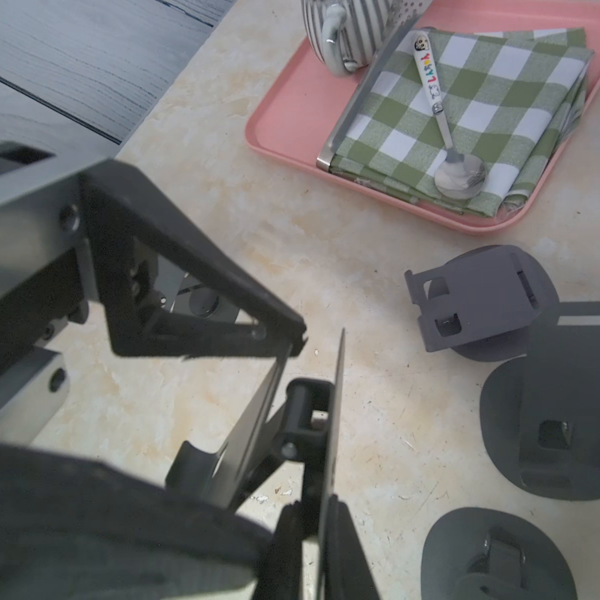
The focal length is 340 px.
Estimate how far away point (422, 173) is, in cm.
28.6
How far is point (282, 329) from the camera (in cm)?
11.8
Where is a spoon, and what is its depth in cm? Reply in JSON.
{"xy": [458, 178], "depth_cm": 26.4}
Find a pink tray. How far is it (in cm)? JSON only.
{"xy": [291, 121], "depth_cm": 37.8}
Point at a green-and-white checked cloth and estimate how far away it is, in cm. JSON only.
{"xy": [511, 76], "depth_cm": 28.4}
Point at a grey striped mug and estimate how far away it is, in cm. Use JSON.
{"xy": [345, 26], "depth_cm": 30.5}
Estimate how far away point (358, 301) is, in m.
0.284
